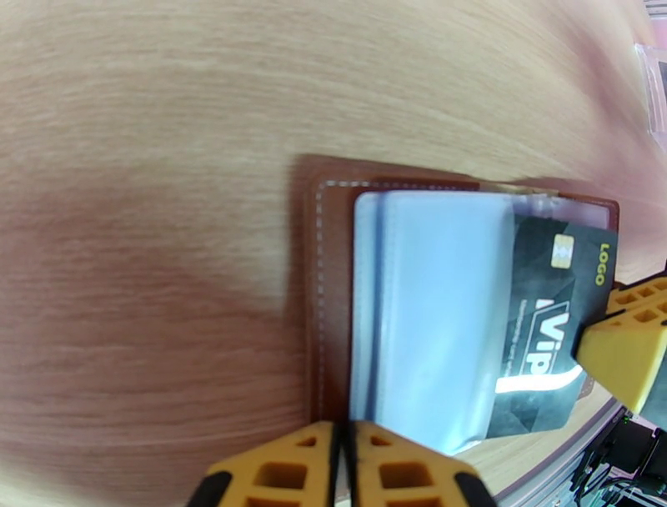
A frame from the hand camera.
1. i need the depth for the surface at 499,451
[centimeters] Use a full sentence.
In this image, the depth of the surface at 499,451 is roughly 14.3 centimeters.
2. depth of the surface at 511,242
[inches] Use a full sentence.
The surface at 511,242 lies at roughly 4.0 inches from the camera.
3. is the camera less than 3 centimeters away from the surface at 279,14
No.
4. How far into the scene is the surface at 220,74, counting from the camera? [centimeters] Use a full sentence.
Looking through the camera, the surface at 220,74 is about 6.7 centimeters away.
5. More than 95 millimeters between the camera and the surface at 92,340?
No.
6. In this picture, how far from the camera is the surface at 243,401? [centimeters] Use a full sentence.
Looking through the camera, the surface at 243,401 is about 8.2 centimeters away.
